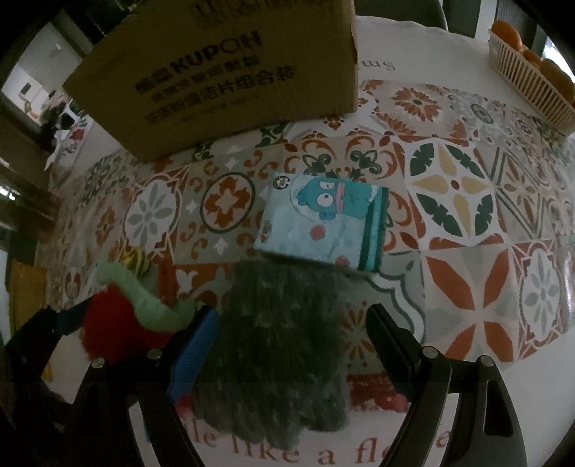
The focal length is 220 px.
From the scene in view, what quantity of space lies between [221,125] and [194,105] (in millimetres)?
34

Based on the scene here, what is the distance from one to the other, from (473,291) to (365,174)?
0.12m

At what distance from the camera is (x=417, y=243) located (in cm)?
13.0

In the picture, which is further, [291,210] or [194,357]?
[291,210]

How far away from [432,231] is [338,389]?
116mm

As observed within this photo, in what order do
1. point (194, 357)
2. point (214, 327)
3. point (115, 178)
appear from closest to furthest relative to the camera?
point (194, 357) → point (214, 327) → point (115, 178)

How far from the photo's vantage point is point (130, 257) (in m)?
0.15

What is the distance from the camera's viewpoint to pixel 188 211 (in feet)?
0.57

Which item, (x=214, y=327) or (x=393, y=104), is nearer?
(x=214, y=327)

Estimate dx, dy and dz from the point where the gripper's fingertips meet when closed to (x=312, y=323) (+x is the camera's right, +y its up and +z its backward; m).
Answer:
(0.009, -0.001, 0.024)

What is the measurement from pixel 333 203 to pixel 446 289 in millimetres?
94

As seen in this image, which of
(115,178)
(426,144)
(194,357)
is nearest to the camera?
(194,357)

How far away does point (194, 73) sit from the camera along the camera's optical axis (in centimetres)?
11.1

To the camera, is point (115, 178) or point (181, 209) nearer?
point (181, 209)

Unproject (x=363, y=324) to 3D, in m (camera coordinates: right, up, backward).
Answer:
(0.045, -0.047, -0.125)

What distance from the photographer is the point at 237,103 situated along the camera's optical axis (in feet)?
0.49

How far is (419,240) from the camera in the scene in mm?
131

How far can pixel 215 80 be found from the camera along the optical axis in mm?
121

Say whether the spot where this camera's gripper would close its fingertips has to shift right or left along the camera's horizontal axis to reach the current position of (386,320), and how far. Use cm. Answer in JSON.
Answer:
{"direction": "right", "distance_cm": 4.4}

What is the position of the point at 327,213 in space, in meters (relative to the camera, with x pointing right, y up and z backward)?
(0.020, 0.019, -0.118)

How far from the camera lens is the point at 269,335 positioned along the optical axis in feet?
0.35

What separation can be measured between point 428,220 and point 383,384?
0.11 meters

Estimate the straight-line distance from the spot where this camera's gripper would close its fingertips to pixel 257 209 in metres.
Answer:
0.07

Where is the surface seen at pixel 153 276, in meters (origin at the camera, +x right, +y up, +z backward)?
(-0.120, -0.025, -0.166)

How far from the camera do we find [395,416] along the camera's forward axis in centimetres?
10.2

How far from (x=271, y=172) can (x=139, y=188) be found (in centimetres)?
16.0

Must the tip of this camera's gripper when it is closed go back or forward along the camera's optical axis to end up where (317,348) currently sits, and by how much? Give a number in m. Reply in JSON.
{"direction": "back", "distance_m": 0.029}
